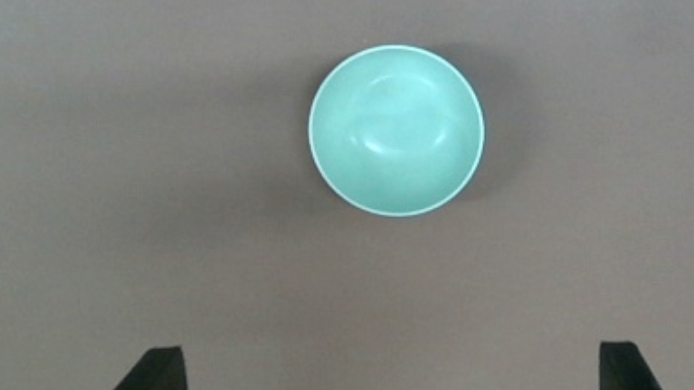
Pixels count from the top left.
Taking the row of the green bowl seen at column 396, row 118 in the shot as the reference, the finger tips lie below it.
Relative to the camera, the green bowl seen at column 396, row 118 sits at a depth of 57.4 cm.
